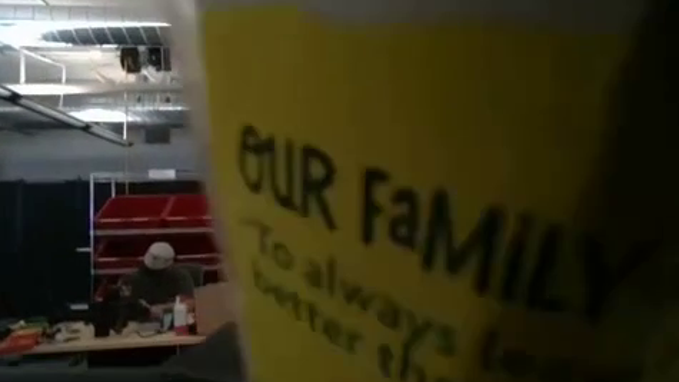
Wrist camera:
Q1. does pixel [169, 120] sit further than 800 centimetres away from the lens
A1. no

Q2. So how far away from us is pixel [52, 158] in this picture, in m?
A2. Roughly 4.641 metres from the viewpoint.

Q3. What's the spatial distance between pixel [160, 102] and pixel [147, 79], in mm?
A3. My estimate is 250 millimetres.

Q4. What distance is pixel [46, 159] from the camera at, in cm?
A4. That's 462.6 centimetres.

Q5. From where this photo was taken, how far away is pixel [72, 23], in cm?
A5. It's roughly 399.0 centimetres from the lens.

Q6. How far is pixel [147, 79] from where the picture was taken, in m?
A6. I'd say 4.843 metres.

